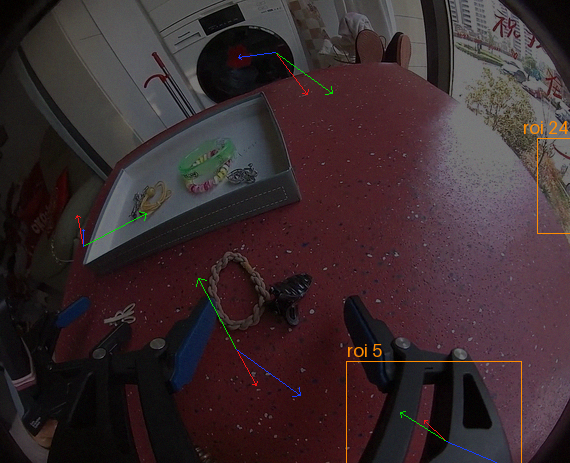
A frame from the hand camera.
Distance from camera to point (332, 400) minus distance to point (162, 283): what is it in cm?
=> -8.5 cm
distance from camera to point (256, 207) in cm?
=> 18.4 cm
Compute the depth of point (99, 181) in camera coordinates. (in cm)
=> 87.8 cm
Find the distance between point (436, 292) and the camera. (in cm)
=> 11.6 cm
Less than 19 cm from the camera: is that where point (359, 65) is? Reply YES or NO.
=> NO
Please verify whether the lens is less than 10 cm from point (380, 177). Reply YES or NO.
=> NO
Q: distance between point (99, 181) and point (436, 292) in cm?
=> 139.7 cm
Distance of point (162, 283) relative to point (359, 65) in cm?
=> 52.5 cm
